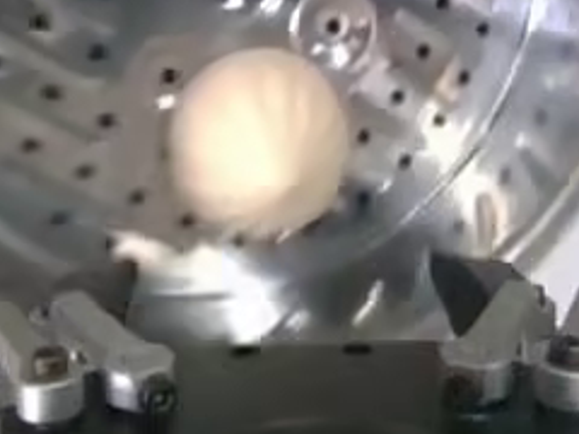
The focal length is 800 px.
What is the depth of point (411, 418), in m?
0.15
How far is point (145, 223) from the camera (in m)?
0.34
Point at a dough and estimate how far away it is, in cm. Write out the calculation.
Position in the image: (256, 131)
Edge pixels: (259, 49), (259, 237)
Apparent span = 237 - 49 = 188 px
Real span ≈ 7.2 cm
Depth = focal length * real span / apparent span = 800 * 7.2 / 188 = 30.6 cm
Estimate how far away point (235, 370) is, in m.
0.16
